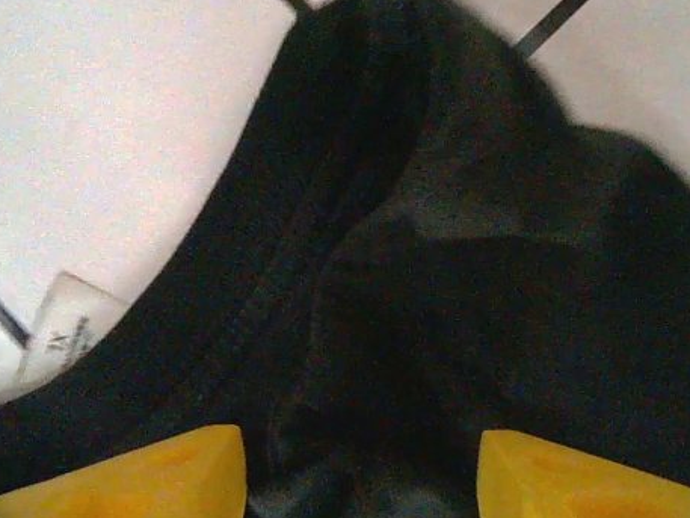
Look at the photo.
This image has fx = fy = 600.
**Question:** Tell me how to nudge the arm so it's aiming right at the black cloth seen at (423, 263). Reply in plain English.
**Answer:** The offset is 1.3 cm to the right and 1.4 cm up.

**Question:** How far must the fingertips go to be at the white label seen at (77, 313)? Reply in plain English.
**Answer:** Something like 8.1 cm.

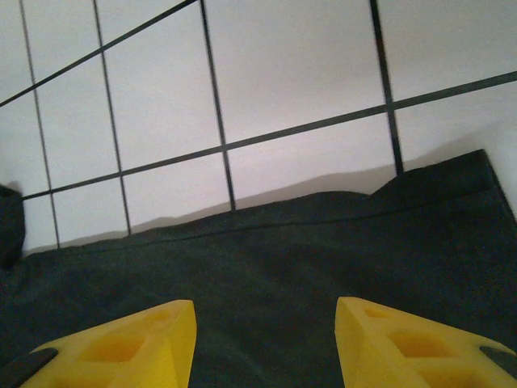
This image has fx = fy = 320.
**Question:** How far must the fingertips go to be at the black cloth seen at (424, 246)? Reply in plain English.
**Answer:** Something like 9.7 cm.

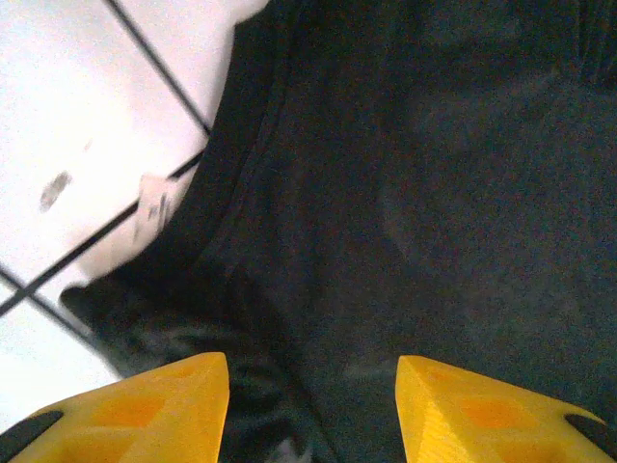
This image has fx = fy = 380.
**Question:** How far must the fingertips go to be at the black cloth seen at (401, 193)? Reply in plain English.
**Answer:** Something like 15.6 cm.

